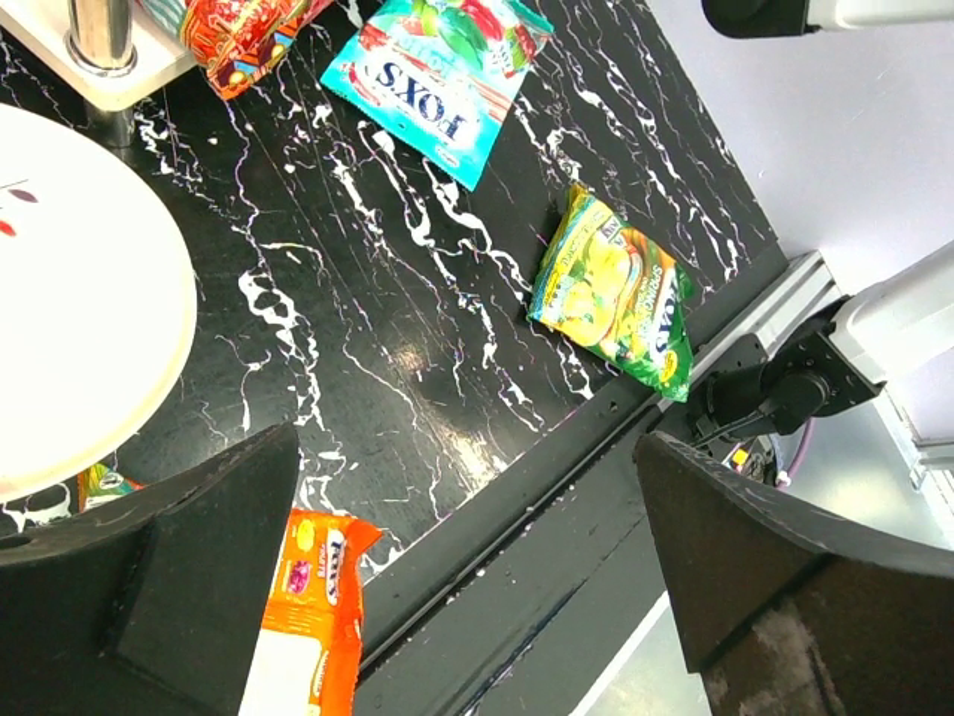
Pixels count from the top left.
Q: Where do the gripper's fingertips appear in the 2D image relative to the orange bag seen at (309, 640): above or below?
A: Above.
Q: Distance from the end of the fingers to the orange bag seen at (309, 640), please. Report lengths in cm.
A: 21.3 cm.
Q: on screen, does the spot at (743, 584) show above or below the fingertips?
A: Below.
